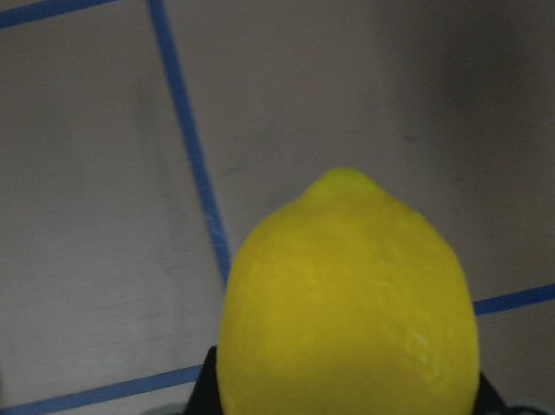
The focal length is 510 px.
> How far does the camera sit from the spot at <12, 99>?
31 centimeters
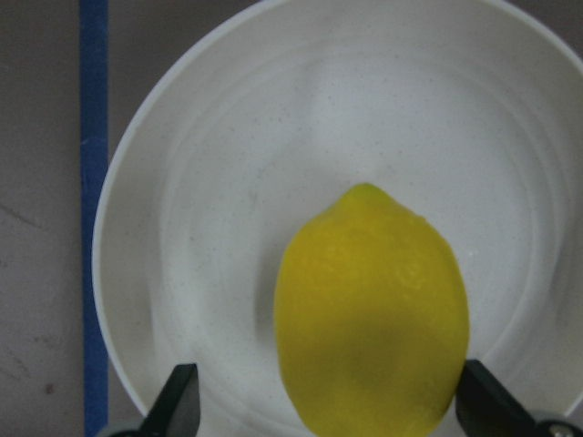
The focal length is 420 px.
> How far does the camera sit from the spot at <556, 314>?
18 centimeters
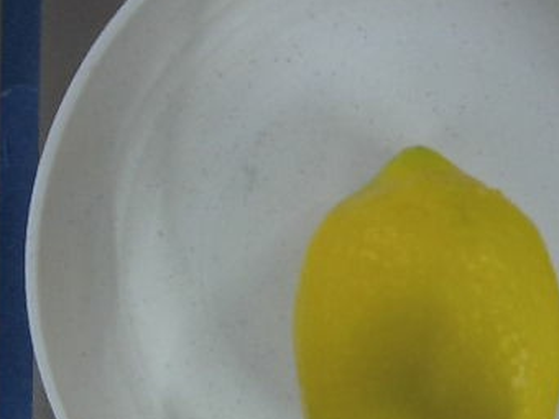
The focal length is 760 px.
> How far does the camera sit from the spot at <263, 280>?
21 centimeters
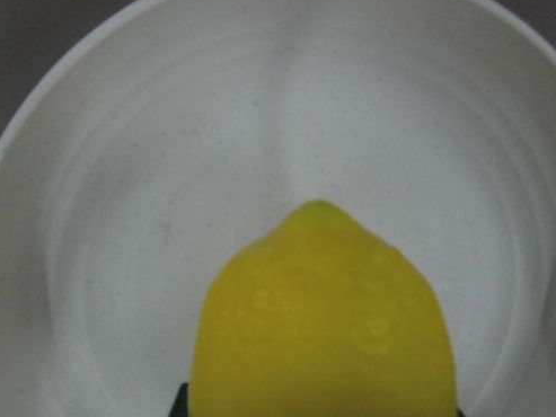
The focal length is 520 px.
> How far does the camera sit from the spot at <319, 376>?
10 centimeters
